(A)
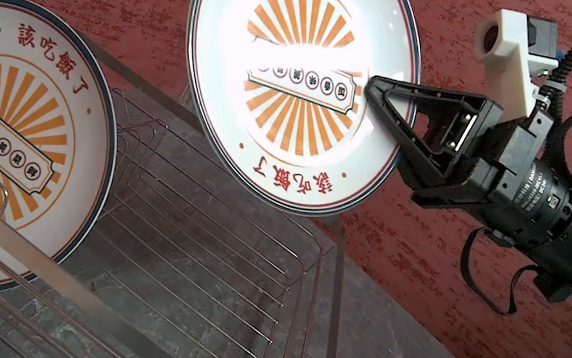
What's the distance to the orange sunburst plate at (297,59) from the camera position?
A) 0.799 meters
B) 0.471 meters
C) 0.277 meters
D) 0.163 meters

C) 0.277 meters

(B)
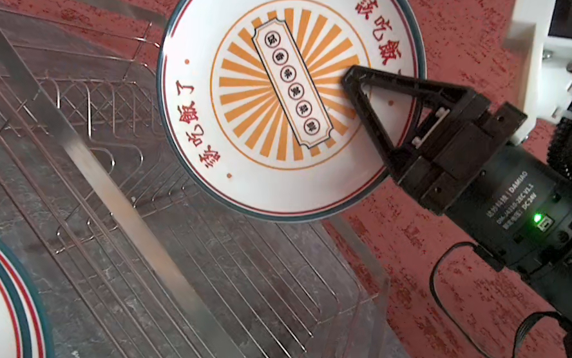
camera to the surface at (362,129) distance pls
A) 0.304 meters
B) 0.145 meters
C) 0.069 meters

A) 0.304 meters

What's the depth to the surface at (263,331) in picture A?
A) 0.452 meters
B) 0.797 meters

A) 0.452 meters

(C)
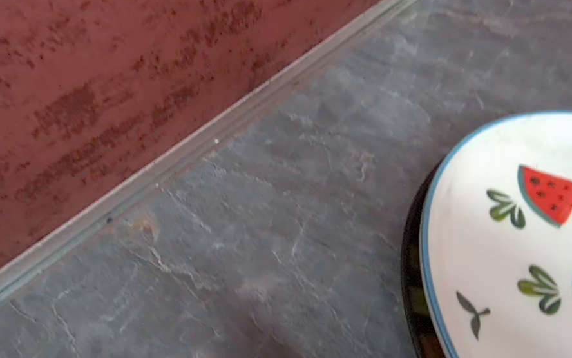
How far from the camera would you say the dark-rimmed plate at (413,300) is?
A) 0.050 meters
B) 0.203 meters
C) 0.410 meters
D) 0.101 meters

B) 0.203 meters

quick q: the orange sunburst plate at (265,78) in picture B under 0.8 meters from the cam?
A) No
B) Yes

B) Yes

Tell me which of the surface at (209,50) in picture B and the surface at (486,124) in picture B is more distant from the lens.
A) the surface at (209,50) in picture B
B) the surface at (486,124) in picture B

A) the surface at (209,50) in picture B

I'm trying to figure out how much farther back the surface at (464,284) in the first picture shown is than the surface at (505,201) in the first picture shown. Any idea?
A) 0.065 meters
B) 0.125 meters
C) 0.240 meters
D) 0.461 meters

D) 0.461 meters

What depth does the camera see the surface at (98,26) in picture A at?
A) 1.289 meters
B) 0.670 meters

B) 0.670 meters

